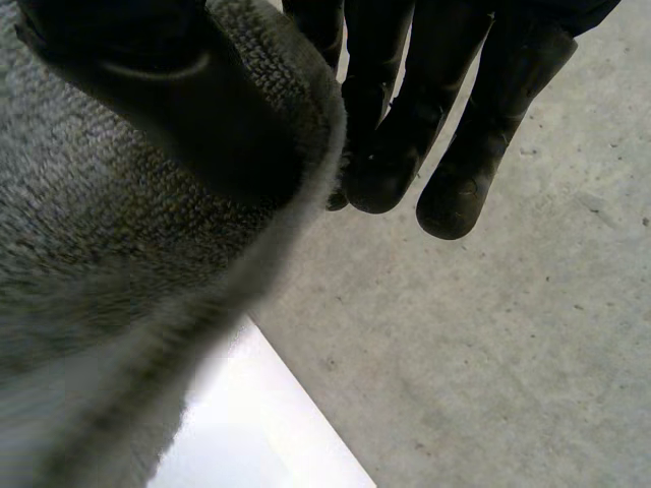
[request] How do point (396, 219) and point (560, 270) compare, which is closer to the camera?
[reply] point (560, 270)
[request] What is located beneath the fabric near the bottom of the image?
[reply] A smooth white surface is located beneath the fabric.
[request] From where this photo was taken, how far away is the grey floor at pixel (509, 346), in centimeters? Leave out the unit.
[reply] 63
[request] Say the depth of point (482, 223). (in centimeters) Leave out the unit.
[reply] 66
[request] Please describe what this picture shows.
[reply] The picture shows black gripper fingers, one of them pressed against a fuzzy grey fabric, above a white surface and a speckled grey floor.
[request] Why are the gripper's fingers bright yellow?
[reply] They are black, not yellow.
